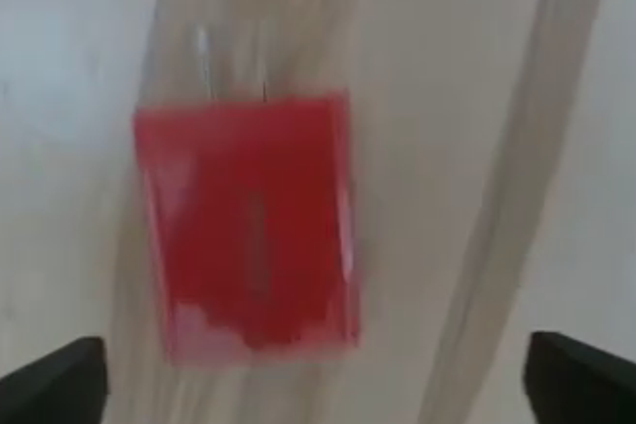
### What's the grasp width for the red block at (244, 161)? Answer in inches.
1.7 in

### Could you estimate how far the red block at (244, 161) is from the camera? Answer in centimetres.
13.1 cm

